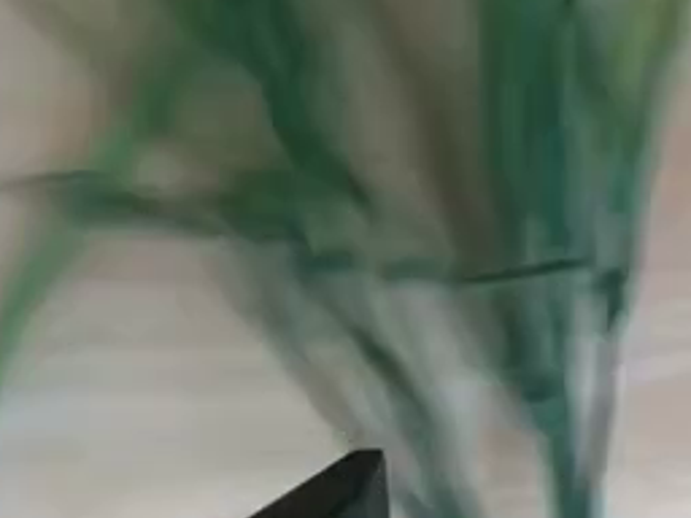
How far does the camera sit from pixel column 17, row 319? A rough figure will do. 13 cm
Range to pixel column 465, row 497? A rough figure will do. 17 cm
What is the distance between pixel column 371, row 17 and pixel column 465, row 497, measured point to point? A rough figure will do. 9 cm
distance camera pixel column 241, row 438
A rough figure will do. 15 cm
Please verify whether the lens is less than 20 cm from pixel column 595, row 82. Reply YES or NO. YES
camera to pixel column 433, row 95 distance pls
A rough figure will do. 14 cm
